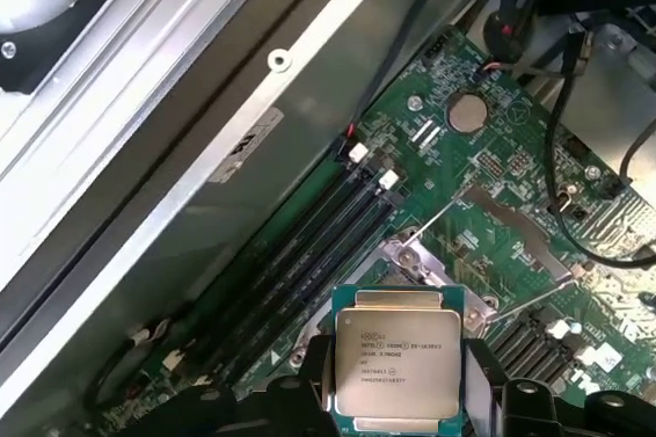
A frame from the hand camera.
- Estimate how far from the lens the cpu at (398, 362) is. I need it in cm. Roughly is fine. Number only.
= 14
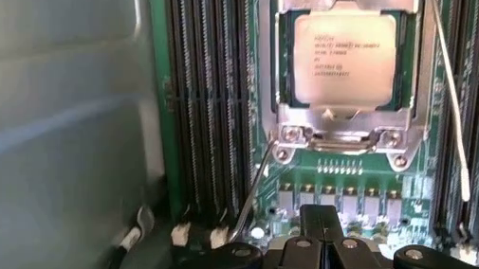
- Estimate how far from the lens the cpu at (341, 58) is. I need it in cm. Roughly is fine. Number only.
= 16
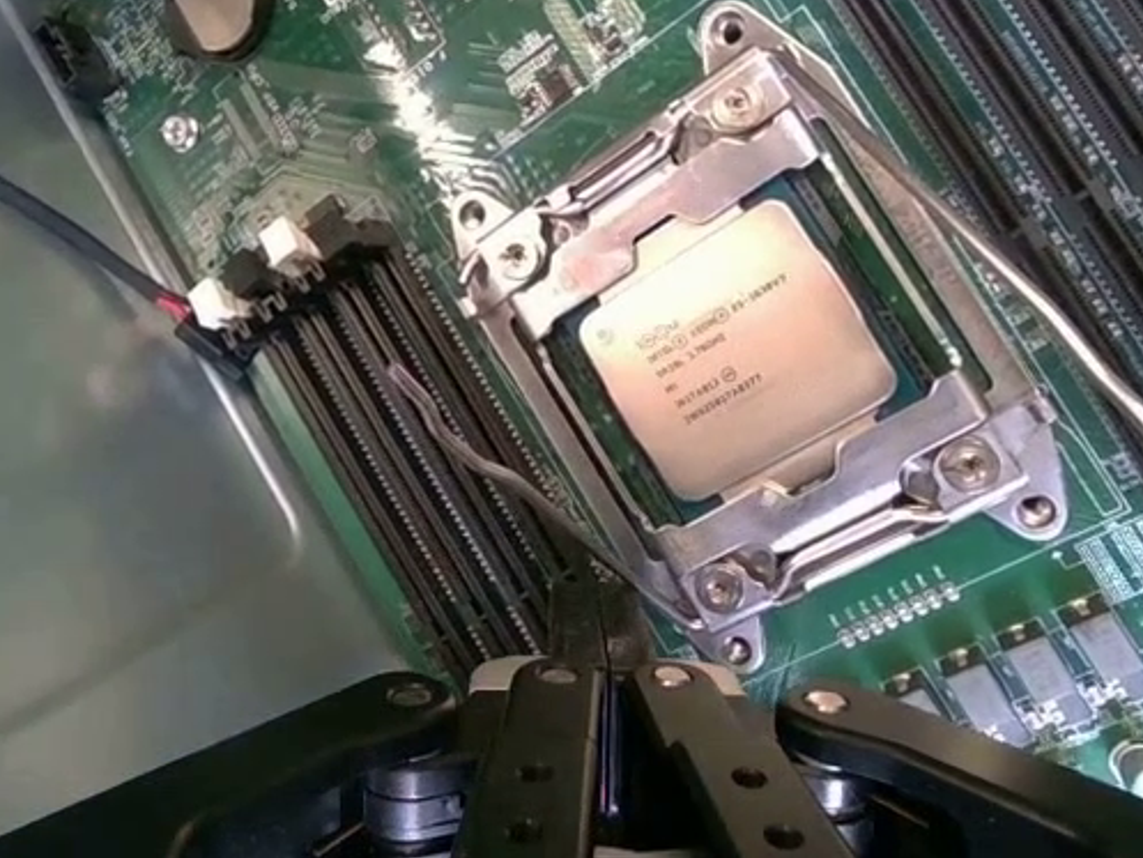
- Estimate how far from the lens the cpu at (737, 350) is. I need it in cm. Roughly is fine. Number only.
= 15
